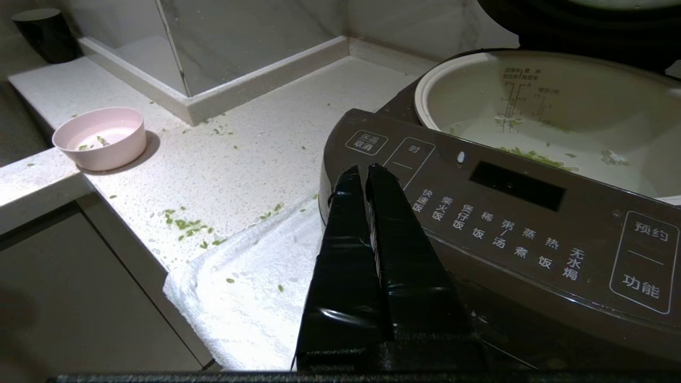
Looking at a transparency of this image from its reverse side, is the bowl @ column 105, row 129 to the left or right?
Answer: right
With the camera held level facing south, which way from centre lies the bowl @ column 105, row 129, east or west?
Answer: east
